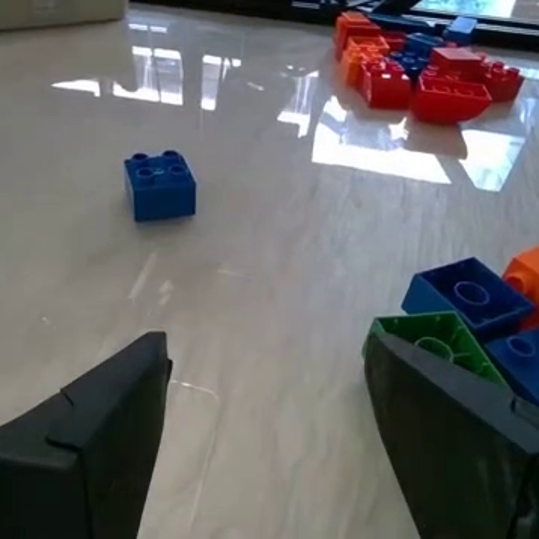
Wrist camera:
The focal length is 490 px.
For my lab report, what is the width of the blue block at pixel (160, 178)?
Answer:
Just about 0.034 m.
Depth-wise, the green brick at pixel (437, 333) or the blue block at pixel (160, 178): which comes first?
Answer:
I'd say the green brick.
